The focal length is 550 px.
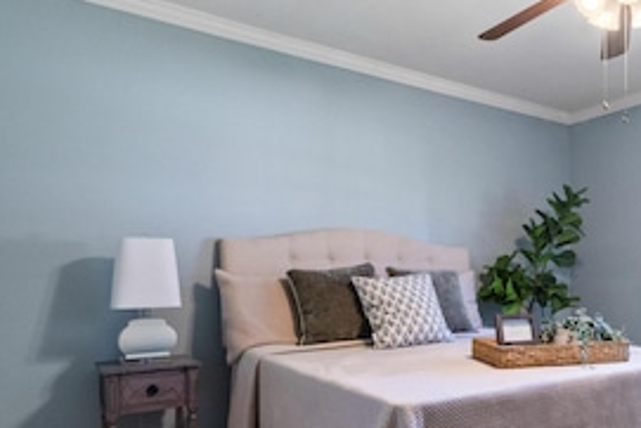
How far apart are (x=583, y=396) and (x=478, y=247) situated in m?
2.39

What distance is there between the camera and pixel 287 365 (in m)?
2.26

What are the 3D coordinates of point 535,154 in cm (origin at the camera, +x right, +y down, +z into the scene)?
(176, -49, 428)

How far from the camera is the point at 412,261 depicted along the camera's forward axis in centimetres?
351

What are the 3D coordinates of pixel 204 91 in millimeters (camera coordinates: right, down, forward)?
(-527, -614, 3328)

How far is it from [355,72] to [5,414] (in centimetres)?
253

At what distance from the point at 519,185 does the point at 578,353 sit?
250cm

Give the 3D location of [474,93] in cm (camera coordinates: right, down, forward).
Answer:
(116, -88, 404)

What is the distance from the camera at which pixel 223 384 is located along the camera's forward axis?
311cm

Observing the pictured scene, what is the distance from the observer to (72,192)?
118 inches

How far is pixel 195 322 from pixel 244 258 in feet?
1.37

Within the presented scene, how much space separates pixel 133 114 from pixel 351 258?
4.24ft

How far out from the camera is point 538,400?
5.14ft

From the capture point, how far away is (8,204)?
2.91m

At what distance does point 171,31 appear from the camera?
10.9 feet

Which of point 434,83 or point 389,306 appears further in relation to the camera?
point 434,83

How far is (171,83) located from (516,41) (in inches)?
74.0

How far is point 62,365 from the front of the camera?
2.88m

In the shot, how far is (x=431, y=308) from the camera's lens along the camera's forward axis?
108 inches

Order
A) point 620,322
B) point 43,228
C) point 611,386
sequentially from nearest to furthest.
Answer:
point 611,386 < point 43,228 < point 620,322

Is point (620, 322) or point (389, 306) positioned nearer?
point (389, 306)

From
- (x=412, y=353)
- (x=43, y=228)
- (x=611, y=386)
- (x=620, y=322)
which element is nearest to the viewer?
(x=611, y=386)

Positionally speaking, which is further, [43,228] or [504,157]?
[504,157]
